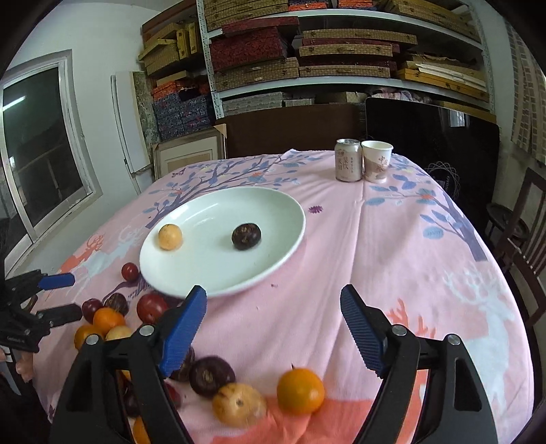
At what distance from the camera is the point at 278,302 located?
0.22 m

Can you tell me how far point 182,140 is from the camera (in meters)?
1.29

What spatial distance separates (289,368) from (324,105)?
48.62 inches

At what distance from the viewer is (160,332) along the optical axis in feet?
0.23

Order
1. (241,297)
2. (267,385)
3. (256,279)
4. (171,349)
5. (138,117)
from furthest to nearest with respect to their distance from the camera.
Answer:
(138,117) > (241,297) > (256,279) > (267,385) > (171,349)

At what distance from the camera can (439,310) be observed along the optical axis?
162 millimetres

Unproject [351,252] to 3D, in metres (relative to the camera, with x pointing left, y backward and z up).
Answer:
(-0.101, -0.265, -0.025)

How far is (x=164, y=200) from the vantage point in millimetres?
520

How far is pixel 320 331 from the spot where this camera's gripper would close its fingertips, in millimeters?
90

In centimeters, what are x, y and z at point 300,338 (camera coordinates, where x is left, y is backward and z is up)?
(-2.4, -18.0, -10.0)

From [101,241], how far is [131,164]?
3.982 ft

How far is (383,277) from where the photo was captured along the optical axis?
21.6 cm

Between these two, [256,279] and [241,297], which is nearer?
[256,279]

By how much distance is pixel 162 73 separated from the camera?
3.805 ft

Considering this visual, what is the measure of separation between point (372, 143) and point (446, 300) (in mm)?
380

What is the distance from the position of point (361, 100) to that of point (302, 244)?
3.950 feet

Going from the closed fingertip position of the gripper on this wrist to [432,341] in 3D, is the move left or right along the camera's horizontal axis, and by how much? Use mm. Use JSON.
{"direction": "right", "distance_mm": 68}

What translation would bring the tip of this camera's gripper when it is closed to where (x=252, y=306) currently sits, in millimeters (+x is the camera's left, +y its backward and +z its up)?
(26, -94, -45)

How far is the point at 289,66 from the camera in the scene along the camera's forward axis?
926 mm

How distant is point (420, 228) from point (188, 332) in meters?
0.32

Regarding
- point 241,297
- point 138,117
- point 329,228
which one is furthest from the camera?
point 138,117

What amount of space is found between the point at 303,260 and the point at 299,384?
6.55 inches

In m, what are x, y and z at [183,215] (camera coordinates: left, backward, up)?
(0.172, -0.372, 0.033)

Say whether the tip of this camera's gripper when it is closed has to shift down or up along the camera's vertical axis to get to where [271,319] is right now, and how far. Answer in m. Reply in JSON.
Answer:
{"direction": "down", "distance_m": 0.053}

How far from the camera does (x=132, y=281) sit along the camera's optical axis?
276mm

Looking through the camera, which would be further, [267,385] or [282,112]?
[282,112]
